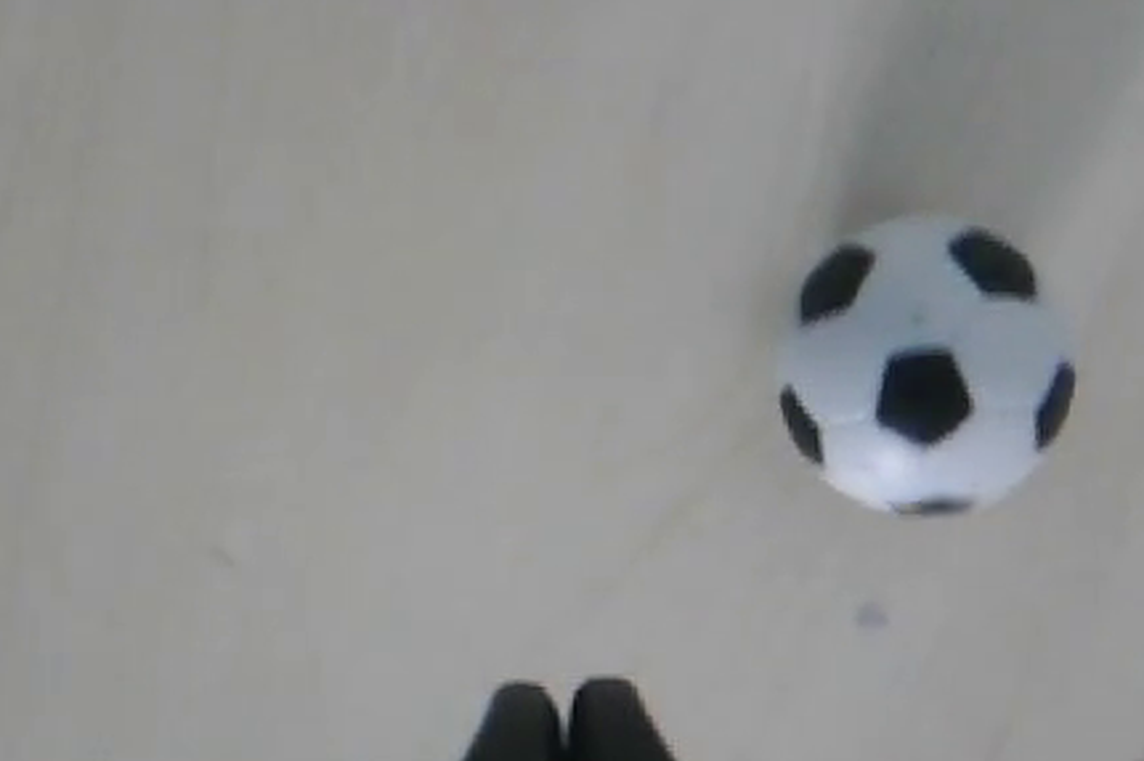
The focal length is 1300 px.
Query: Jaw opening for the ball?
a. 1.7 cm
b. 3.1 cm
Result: b. 3.1 cm
